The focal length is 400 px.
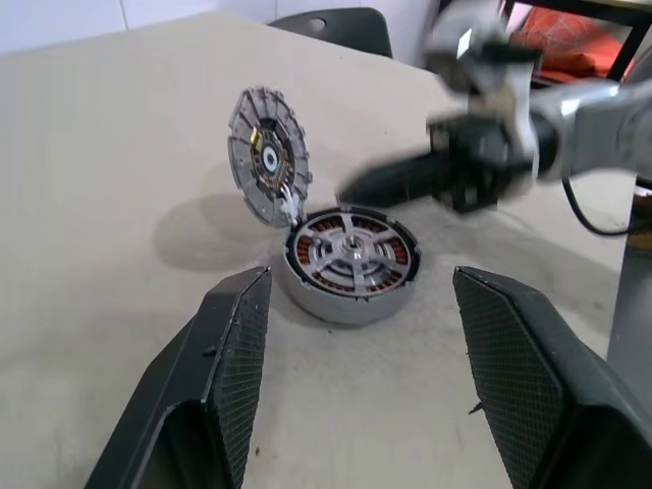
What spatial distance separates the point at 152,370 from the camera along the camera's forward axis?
0.066 meters

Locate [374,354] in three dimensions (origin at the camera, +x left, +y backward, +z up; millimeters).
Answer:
(-25, -229, -62)

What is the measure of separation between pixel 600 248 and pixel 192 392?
1.139 feet

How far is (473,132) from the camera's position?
0.803ft

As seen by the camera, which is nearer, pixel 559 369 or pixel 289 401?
pixel 559 369

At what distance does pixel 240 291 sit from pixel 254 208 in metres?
0.144

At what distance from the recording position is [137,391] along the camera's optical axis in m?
0.063

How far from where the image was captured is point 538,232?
1.069 ft

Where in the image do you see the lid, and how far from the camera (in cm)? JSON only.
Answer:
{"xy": [267, 155], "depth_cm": 23.4}

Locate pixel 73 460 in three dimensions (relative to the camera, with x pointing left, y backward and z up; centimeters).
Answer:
(11.3, -17.5, -9.6)

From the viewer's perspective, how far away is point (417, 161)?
0.259 metres

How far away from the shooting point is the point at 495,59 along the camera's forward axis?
22.4 cm

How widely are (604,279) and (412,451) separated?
0.201m

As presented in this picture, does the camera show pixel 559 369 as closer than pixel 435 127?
Yes

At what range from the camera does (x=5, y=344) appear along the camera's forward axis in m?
0.216

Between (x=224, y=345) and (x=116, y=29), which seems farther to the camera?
(x=116, y=29)

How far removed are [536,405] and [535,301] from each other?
0.064 ft

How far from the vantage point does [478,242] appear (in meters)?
0.311
